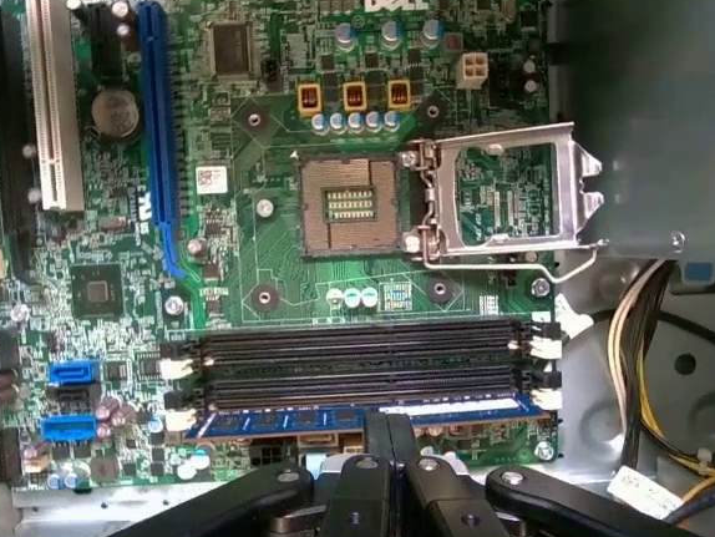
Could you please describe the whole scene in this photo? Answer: The photo looks down on a computer motherboard mounted inside a metal case, with an empty processor socket whose metal frame is swung open. Below the socket are memory slots with a memory module fitted in one of them, and cables run along the right side. A black gripper reaches in from the bottom edge.
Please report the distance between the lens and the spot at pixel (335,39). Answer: 0.204 metres
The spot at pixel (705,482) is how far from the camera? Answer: 0.186 metres
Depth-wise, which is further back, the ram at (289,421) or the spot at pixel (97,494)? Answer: The spot at pixel (97,494)
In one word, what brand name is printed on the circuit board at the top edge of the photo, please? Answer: Dell
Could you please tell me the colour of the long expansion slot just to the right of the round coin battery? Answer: The slot is blue.
